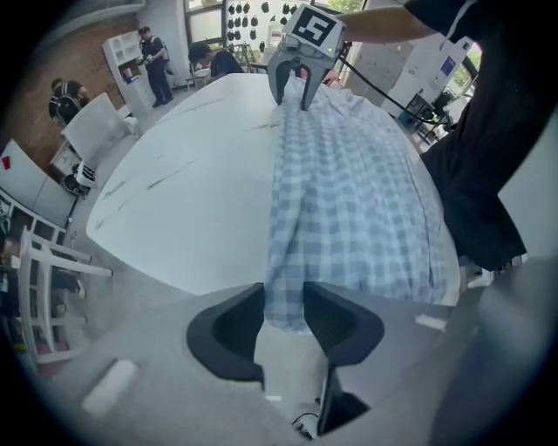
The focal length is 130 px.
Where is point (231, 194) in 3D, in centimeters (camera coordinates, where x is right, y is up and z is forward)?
(-5.6, 2.6, 13.9)

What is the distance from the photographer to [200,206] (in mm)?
129

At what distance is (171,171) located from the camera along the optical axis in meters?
0.141

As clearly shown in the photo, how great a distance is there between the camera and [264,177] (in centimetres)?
15.4

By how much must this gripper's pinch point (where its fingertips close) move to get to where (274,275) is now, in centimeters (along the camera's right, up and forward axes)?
(-1.5, 0.2, 0.1)

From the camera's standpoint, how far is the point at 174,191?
0.430ft

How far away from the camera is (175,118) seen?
0.634 ft

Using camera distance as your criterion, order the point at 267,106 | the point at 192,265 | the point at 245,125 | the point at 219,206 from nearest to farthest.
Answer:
1. the point at 192,265
2. the point at 219,206
3. the point at 245,125
4. the point at 267,106

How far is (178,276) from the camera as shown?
0.322ft

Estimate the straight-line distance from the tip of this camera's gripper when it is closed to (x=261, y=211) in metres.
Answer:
0.072

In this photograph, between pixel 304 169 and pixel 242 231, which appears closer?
pixel 242 231

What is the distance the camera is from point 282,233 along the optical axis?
0.133 m

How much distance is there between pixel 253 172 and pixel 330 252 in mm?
130

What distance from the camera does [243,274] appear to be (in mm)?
109

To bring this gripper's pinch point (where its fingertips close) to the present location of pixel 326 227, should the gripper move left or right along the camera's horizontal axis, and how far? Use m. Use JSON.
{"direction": "right", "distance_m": 0.042}

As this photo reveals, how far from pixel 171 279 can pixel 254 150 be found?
18.3 cm

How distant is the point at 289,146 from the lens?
180 mm

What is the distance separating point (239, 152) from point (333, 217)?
0.489 feet

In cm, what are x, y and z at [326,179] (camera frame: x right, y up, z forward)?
(5.8, 5.1, 16.2)

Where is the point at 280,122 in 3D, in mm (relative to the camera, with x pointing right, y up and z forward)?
(-3, 175, 209)

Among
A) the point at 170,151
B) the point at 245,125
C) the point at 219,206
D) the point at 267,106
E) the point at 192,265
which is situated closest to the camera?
the point at 192,265

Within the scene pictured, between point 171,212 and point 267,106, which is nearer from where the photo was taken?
point 171,212

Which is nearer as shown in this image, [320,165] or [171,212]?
[171,212]

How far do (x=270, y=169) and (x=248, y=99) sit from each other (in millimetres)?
245

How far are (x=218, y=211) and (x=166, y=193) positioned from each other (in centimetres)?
7.6

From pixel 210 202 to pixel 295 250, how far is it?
104 millimetres
